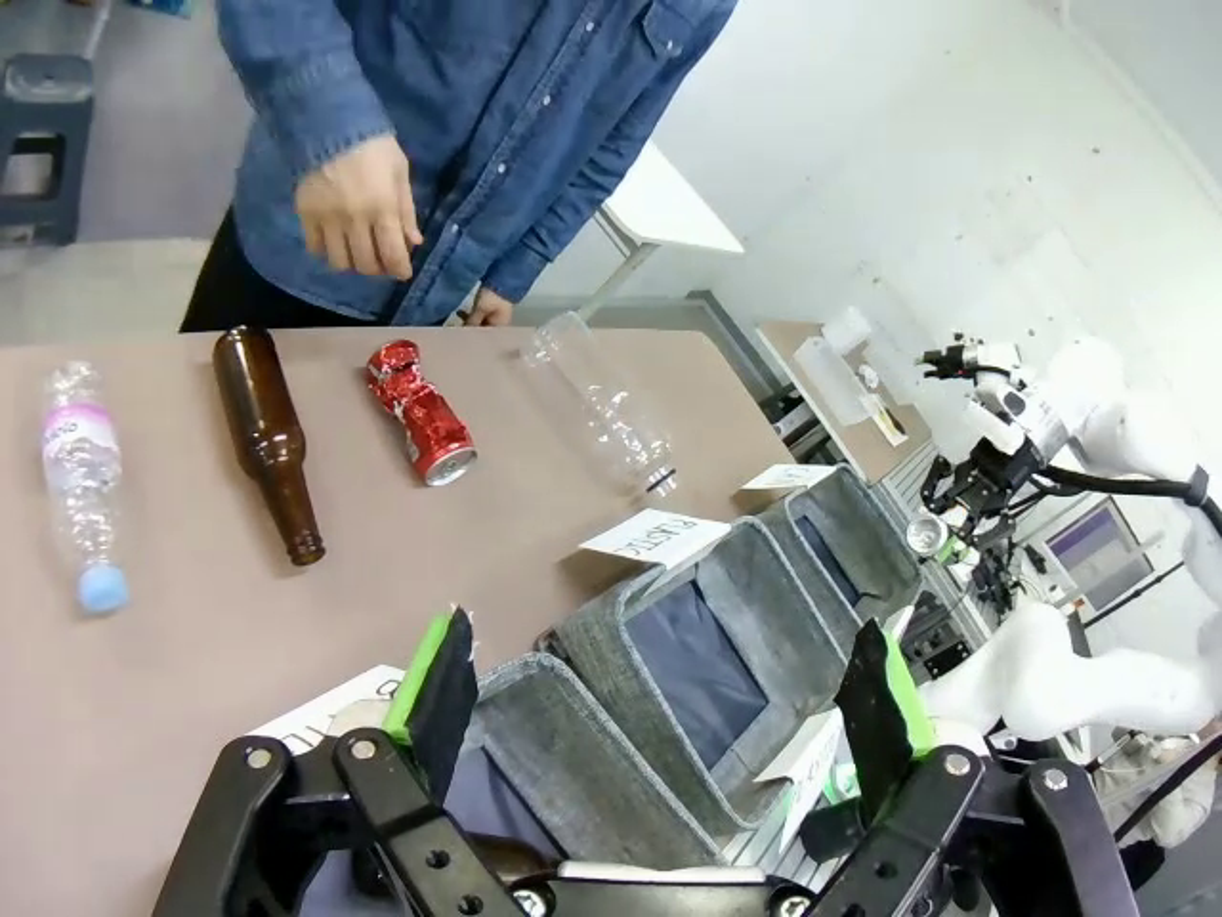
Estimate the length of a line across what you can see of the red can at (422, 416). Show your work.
Real size ≈ 13.9 cm
Endpoints: (384, 345), (457, 479)
Size in the image = √((457 - 384)² + (479 - 345)²) = 153 px
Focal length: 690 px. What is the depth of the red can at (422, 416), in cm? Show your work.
Distance = focal length × real size / size in the image = 690 × 13.9 / 153 = 62.7 cm
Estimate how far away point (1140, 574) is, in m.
2.34
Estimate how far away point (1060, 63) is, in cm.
252.1
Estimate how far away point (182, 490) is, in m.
0.43
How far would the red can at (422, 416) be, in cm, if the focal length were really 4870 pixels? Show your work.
Distance = focal length × real size / size in the image = 4870 × 13.9 / 153 = 442.4 cm
